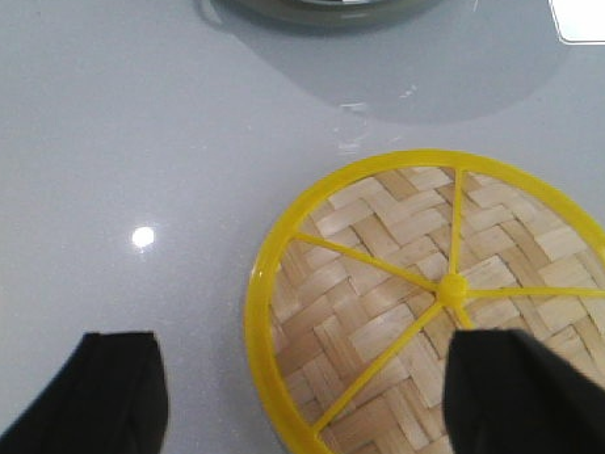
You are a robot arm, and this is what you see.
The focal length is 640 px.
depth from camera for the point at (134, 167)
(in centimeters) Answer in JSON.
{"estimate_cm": 43.5}

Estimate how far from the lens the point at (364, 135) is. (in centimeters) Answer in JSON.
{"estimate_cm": 44.6}

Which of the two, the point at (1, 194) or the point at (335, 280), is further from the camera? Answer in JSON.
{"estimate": "point at (1, 194)"}

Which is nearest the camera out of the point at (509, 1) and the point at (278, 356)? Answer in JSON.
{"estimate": "point at (278, 356)"}

